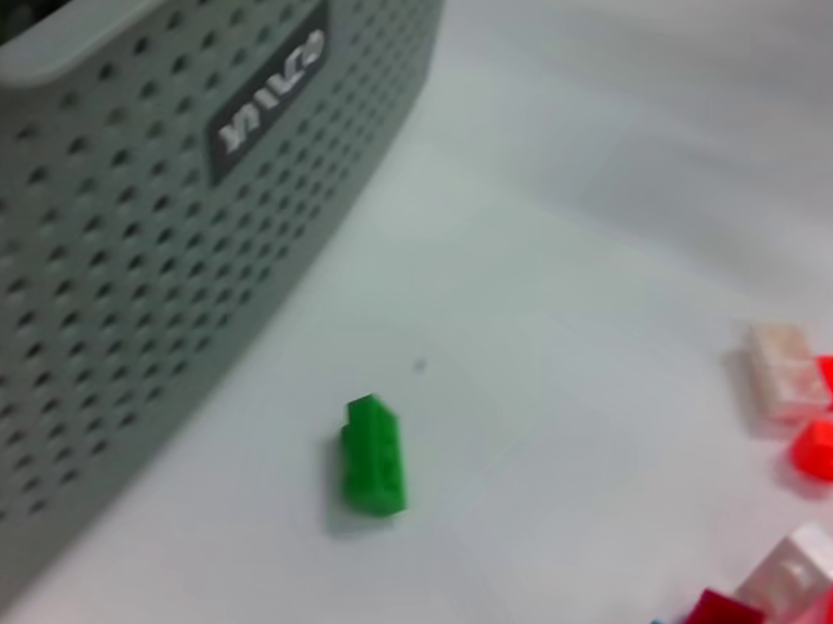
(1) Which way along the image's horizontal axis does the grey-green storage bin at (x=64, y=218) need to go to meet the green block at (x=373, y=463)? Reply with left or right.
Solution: right
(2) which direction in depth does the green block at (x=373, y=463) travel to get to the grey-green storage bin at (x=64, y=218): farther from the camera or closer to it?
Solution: closer
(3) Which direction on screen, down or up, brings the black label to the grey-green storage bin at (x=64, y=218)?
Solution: down
